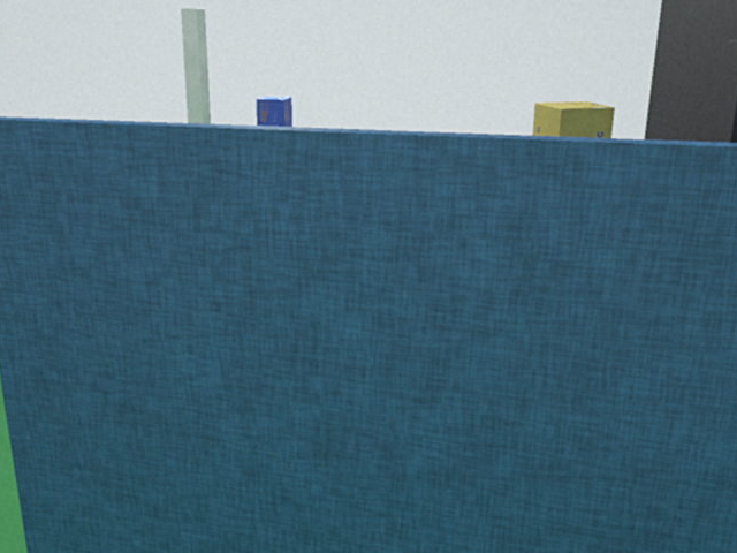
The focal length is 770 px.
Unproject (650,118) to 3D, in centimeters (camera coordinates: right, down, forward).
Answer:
(46.9, -26.5, 132.4)

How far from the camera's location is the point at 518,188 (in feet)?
2.012

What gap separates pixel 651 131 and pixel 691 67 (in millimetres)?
149

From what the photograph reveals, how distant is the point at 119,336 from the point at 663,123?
944 mm

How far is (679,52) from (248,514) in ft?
3.116

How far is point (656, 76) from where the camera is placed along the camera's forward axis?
1.297m

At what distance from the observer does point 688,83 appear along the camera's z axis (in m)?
1.202

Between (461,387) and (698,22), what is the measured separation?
79.1 centimetres

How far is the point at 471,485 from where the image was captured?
2.316 feet

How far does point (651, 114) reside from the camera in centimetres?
132.0

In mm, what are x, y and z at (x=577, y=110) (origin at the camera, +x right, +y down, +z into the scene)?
(245, -195, 925)

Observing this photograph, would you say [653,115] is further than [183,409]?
Yes

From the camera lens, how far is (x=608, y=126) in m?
0.941

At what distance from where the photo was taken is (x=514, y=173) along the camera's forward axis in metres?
0.610

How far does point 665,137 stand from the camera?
1276 millimetres

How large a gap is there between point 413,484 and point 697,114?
2.529ft

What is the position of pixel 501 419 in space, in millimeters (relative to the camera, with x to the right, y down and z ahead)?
(115, 124, 679)

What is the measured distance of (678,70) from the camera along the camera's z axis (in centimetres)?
122.8

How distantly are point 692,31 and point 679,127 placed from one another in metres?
0.141
